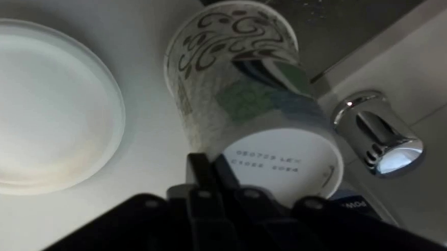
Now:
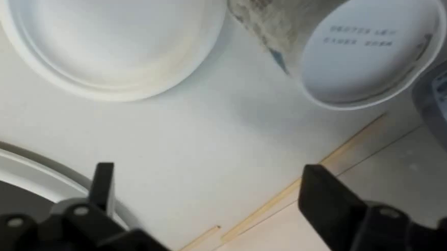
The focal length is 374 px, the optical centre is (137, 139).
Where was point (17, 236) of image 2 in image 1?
on the gripper
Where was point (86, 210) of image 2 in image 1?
on the gripper
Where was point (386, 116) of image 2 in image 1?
hidden
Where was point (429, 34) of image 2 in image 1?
moved
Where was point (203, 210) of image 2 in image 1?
out of view
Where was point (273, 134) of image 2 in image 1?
hidden
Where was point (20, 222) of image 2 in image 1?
on the gripper
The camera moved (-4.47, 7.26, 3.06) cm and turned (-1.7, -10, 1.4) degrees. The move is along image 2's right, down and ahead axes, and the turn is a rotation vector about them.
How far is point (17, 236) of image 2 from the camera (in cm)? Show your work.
In image 1: it moves with the camera, so can't triangulate
Depth ≈ 10.3 cm
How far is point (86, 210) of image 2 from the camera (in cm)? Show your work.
In image 1: it moves with the camera, so can't triangulate
Depth ≈ 11.8 cm
